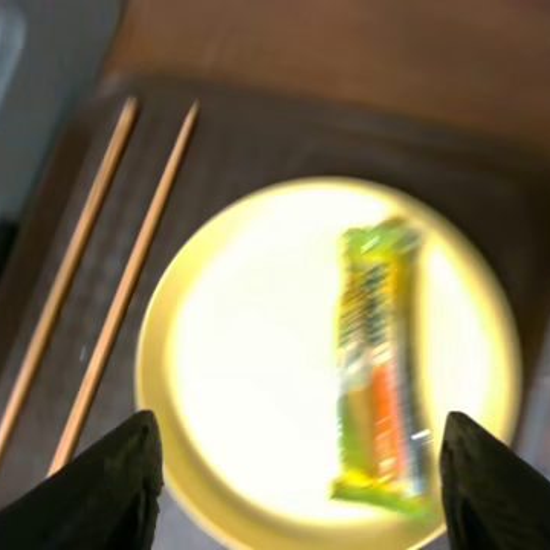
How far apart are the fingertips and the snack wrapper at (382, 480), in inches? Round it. 6 in
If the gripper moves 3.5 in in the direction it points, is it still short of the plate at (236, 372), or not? yes
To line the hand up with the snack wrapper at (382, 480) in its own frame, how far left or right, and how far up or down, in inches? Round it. 2 in right, then 4 in down
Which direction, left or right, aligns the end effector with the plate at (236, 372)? left
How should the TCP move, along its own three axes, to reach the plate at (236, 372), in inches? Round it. 1 in left, then 3 in down, then 6 in forward
